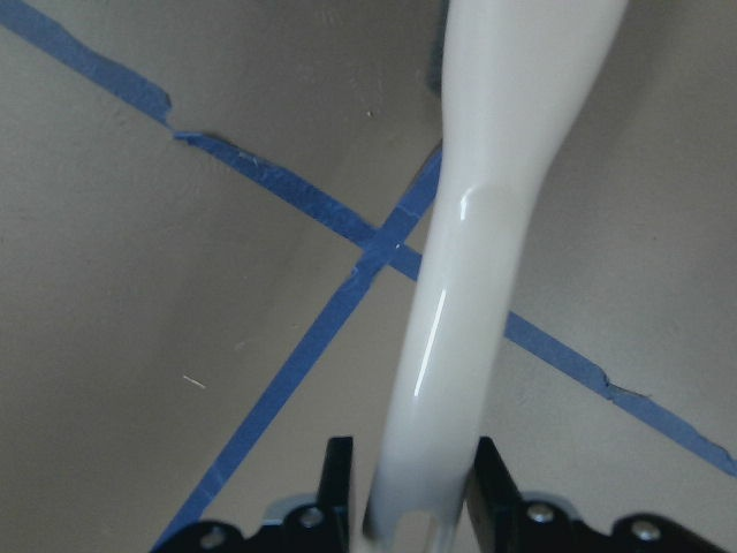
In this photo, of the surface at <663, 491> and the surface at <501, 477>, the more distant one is the surface at <663, 491>.
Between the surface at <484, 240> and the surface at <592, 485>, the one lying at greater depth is the surface at <592, 485>.
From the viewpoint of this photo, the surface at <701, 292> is 19.9 cm away.
